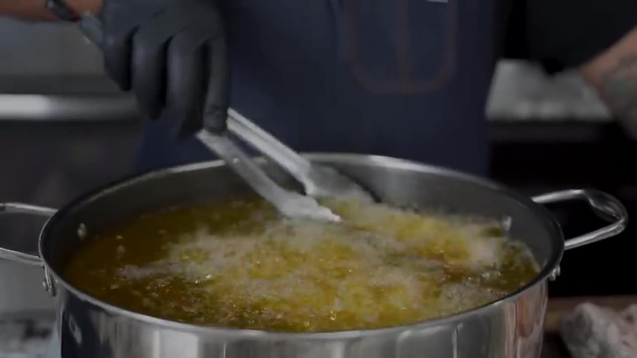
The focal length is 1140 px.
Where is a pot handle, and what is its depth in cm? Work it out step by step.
Location: (598, 207)
Opposite edges: (533, 197), (625, 224)
Size in the image = √((625 - 533)² + (224 - 197)²) = 96 px
True size ≈ 6.8 cm
Distance = focal length × true size / size in the image = 1140 × 6.8 / 96 = 80.8 cm
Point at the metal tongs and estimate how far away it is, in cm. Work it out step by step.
Location: (270, 149)
Opposite edges: (52, 1), (339, 218)
Size in the image = √((339 - 52)² + (218 - 1)²) = 360 px
True size ≈ 28.0 cm
Distance = focal length × true size / size in the image = 1140 × 28.0 / 360 = 88.7 cm
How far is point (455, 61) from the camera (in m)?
1.055
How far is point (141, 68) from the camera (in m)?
0.794
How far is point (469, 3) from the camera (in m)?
1.054
